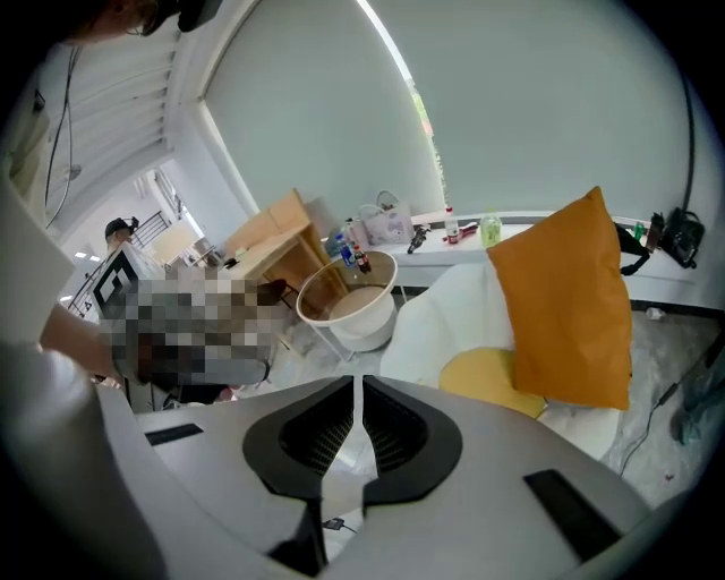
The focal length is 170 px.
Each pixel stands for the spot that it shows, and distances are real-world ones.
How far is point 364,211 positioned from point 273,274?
1234 millimetres

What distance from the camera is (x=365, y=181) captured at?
104.4cm

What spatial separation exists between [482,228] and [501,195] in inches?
9.26

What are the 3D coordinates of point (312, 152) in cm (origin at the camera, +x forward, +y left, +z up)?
(100.1, 34.1, 101.2)

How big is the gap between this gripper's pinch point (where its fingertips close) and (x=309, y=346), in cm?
132.4

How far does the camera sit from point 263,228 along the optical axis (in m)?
1.447

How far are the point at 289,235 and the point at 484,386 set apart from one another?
1.392 metres

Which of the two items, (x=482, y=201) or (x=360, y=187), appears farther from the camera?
(x=360, y=187)

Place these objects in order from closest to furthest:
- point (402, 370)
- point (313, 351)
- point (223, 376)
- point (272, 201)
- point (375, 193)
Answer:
point (223, 376) < point (402, 370) < point (375, 193) < point (313, 351) < point (272, 201)

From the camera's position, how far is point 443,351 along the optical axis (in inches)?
23.74

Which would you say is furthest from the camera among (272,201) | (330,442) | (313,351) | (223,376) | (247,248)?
(247,248)

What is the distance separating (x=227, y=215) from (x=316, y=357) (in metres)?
2.051

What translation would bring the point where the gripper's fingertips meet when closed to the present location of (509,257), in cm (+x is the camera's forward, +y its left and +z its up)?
(30.4, -45.3, 16.0)

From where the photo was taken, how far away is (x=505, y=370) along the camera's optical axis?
1.569 feet

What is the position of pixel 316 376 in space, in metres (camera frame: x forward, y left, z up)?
(1.079, 0.292, -0.565)

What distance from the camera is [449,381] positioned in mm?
549

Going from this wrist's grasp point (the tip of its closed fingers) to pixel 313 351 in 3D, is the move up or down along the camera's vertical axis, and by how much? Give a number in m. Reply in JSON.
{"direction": "down", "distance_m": 0.396}

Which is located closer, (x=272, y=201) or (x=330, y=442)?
(x=330, y=442)

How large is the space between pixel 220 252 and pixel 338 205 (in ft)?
8.683

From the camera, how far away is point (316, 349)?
4.131 feet

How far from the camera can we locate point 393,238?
109.0 cm

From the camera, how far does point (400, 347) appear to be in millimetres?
636

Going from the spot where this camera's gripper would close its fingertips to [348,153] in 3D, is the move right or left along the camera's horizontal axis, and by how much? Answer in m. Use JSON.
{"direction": "left", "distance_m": 0.067}

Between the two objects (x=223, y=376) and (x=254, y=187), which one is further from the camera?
(x=254, y=187)

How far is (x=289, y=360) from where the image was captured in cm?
127.9

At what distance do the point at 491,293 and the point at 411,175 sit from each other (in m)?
0.832

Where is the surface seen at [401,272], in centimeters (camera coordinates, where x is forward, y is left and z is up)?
(114.1, -28.5, 14.3)
